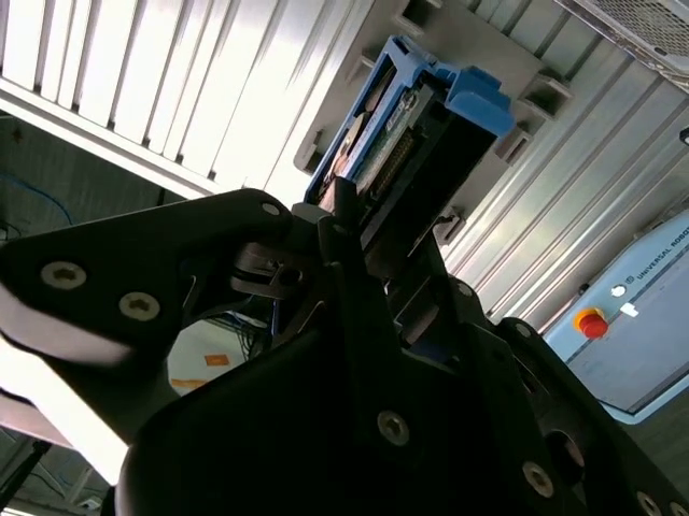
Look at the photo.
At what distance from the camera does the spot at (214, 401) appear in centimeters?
6.4 centimetres
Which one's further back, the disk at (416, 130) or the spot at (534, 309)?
the spot at (534, 309)
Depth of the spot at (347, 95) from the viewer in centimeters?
42.9 centimetres
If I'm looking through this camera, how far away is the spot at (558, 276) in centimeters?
53.5 centimetres
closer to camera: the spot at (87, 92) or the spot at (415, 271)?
the spot at (415, 271)
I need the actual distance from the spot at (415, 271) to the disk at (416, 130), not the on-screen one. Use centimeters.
4.4 centimetres
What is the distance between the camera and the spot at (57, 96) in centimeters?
45.2 centimetres
